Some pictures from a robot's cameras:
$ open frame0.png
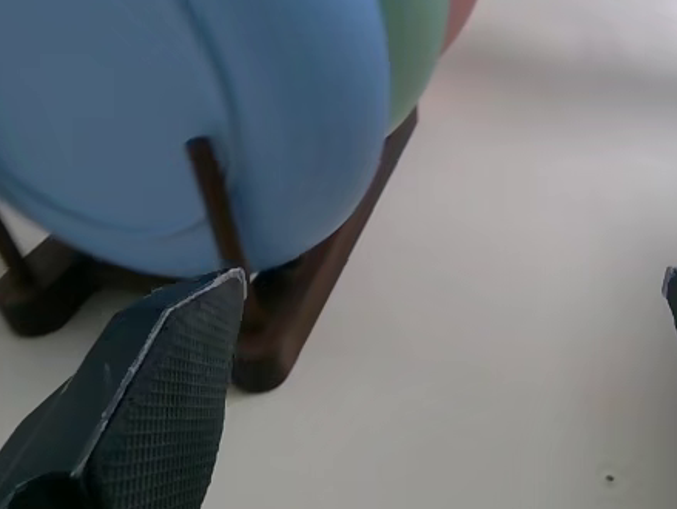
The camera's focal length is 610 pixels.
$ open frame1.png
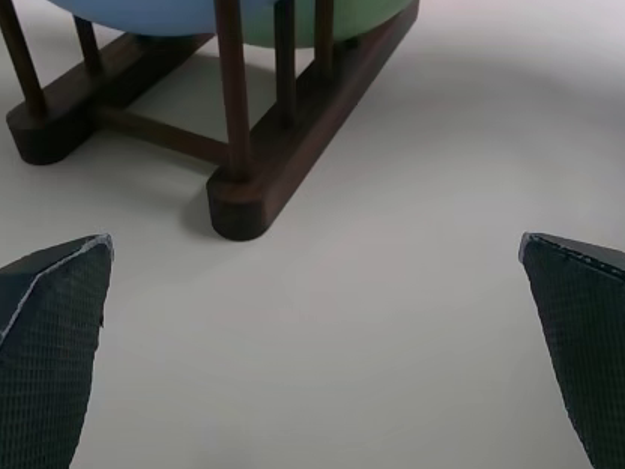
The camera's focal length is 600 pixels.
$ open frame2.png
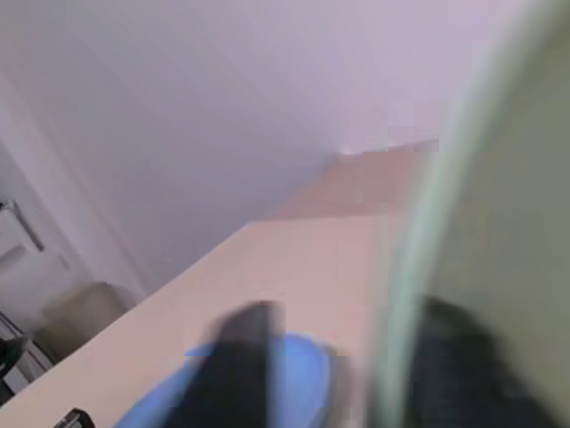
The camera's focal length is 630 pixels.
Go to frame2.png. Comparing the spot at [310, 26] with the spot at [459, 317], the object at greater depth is the spot at [310, 26].
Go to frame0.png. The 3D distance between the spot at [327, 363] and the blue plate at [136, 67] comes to 12.0 centimeters.
